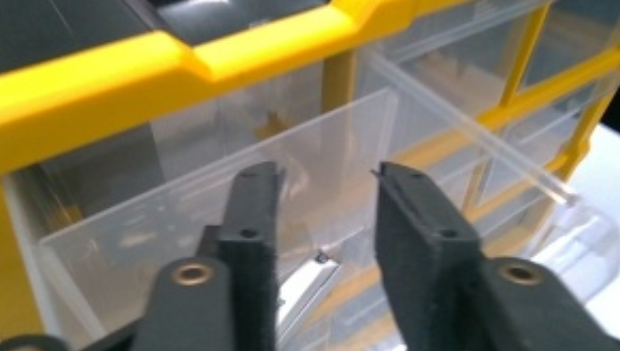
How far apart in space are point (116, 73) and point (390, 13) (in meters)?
0.093

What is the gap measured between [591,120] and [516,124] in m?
0.116

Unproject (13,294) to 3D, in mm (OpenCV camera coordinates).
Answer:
(-87, 35, 129)

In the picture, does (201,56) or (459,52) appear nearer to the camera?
(201,56)

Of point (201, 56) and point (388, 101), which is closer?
point (201, 56)

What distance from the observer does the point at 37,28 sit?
0.128 m

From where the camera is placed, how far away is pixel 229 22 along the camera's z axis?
0.493ft

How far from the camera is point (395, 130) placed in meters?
0.165

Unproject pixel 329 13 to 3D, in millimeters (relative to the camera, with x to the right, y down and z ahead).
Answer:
(6, -54, 154)

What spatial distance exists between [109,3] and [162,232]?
0.257 ft

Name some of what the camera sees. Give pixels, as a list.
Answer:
- clear drawer wall (307, 152)

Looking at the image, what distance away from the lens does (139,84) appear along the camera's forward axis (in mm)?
117

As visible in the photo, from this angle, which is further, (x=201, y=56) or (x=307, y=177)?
(x=307, y=177)

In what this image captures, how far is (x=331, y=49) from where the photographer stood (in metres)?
0.151

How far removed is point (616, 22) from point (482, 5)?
0.570ft

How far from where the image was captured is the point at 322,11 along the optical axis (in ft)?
0.508

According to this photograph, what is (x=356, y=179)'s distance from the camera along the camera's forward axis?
17.1cm

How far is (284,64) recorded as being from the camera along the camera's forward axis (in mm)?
144
